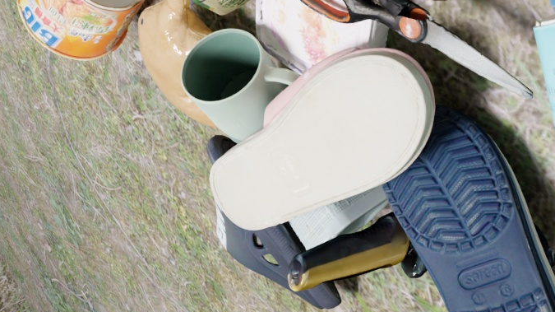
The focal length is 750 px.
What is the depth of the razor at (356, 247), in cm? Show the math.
Edges: (289, 286), (406, 234)
True span across the view: about 12.0 cm
Apparent span = sqrt((406 - 289)^2 + (286 - 234)^2) = 128 px
Distance = focal length * true span / apparent span = 750 * 12.0 / 128 = 70.3 cm
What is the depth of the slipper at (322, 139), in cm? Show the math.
Edges: (221, 211), (426, 75)
True span across the view: about 21.7 cm
Apparent span = sqrt((426 - 221)^2 + (211 - 75)^2) = 246 px
Distance = focal length * true span / apparent span = 750 * 21.7 / 246 = 66.2 cm
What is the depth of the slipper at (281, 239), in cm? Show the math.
Edges: (207, 141), (326, 309)
True span across the view: about 23.0 cm
Apparent span = sqrt((326 - 207)^2 + (309 - 141)^2) = 206 px
Distance = focal length * true span / apparent span = 750 * 23.0 / 206 = 83.7 cm
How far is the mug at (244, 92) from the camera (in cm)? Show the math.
Edges: (185, 58), (262, 126)
True span across the view: about 10.0 cm
Apparent span = sqrt((262 - 185)^2 + (126 - 58)^2) = 103 px
Distance = focal length * true span / apparent span = 750 * 10.0 / 103 = 72.8 cm
